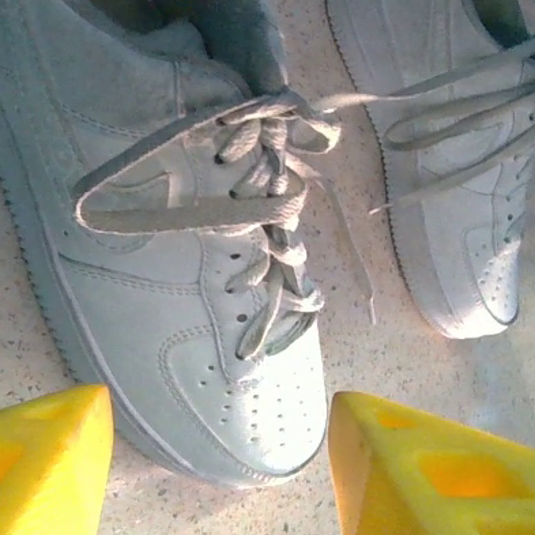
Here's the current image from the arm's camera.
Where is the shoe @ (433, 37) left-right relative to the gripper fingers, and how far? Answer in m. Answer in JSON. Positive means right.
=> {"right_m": 0.120}
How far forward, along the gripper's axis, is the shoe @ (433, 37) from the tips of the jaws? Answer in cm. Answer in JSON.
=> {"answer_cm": 25.1}
